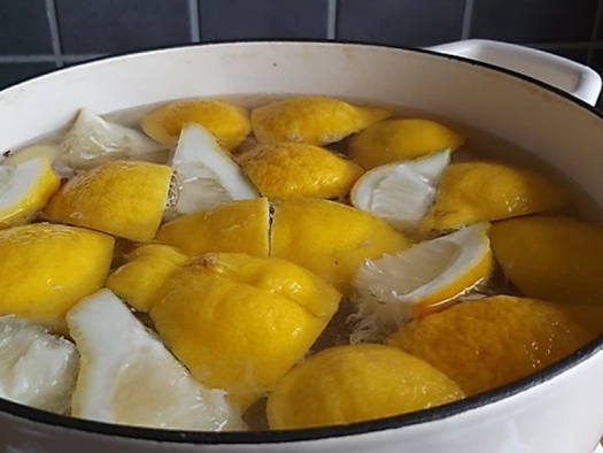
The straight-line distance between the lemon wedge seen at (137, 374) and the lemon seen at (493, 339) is 13.0cm.
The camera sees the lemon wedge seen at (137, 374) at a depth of 42.2cm.
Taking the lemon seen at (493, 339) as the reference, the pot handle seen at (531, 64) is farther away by 18.8cm.
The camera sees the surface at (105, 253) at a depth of 49.7cm.
